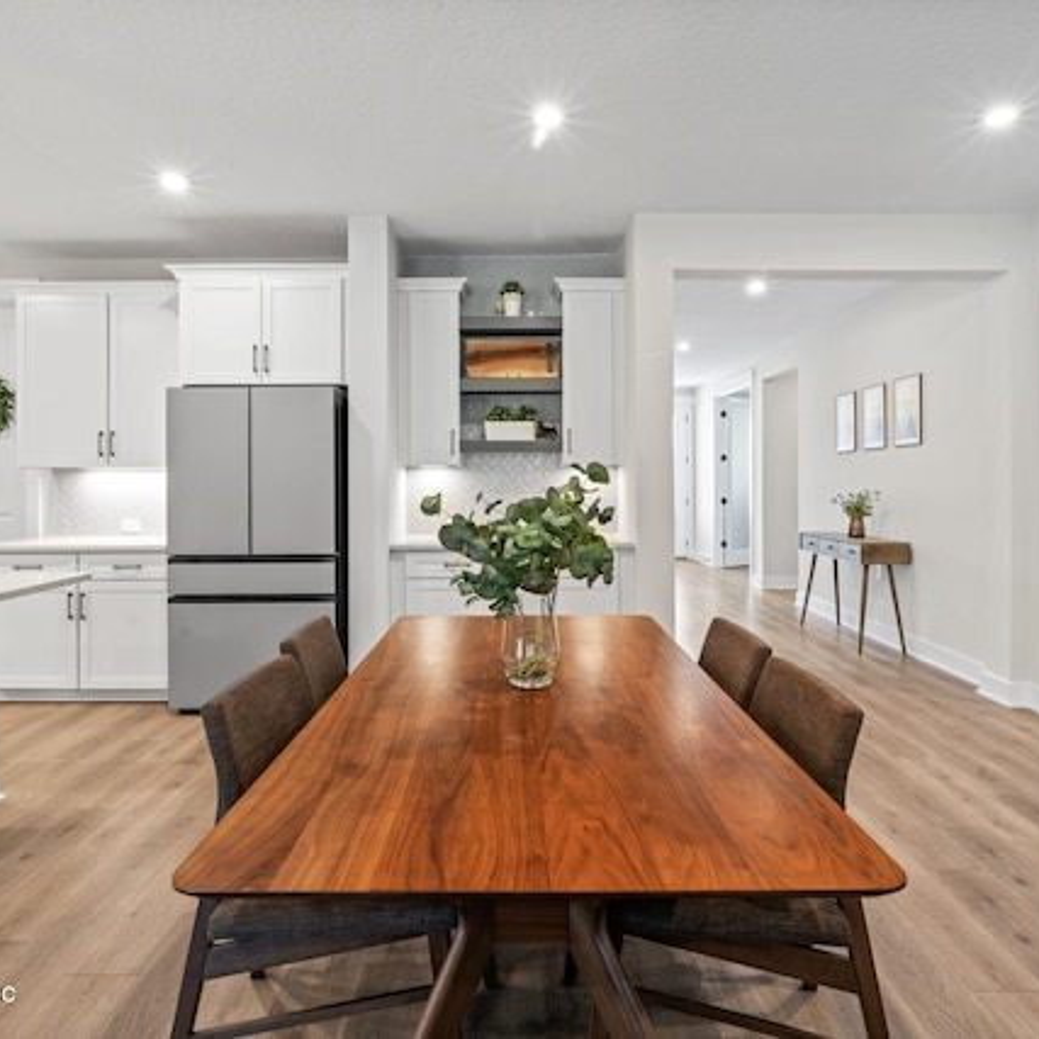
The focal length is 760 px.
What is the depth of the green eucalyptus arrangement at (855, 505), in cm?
575.2
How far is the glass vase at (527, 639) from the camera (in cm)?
173.0
